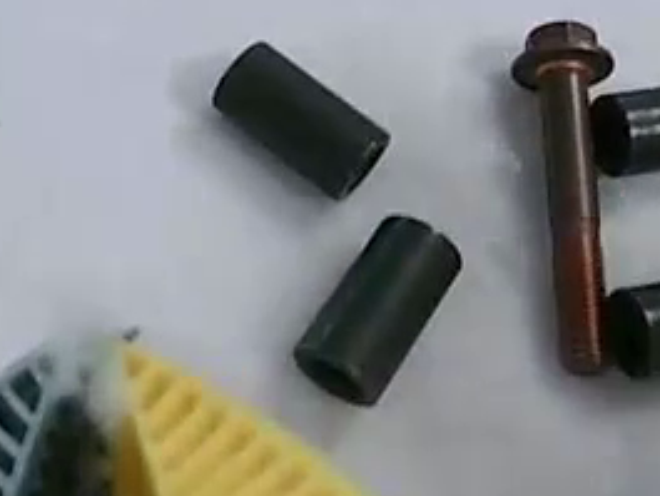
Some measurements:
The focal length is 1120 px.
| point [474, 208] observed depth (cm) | 24.1 |
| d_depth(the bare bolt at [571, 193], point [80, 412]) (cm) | 11.3 |
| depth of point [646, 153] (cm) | 24.1 |
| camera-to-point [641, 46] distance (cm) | 27.0 |
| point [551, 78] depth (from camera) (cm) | 24.5 |
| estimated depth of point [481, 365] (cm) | 22.6 |
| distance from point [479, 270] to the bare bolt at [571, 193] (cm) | 2.4 |
